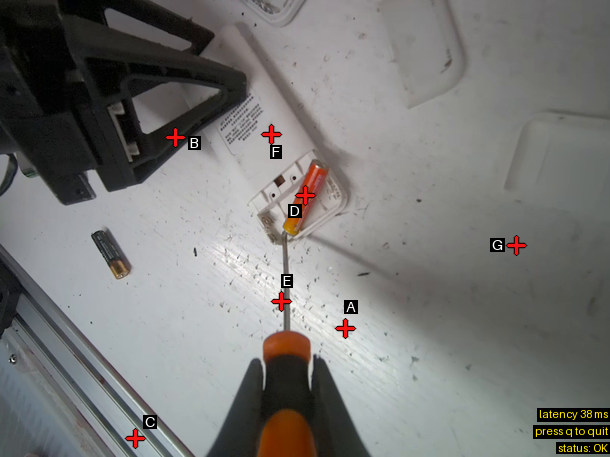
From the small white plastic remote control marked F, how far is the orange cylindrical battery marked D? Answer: 0.039 metres
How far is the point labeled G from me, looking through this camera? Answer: 0.130 metres
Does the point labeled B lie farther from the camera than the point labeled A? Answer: nope
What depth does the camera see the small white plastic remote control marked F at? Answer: 0.144 metres
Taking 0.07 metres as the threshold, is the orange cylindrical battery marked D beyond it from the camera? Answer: yep
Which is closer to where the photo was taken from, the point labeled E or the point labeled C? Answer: the point labeled E
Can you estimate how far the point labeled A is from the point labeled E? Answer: 0.042 metres
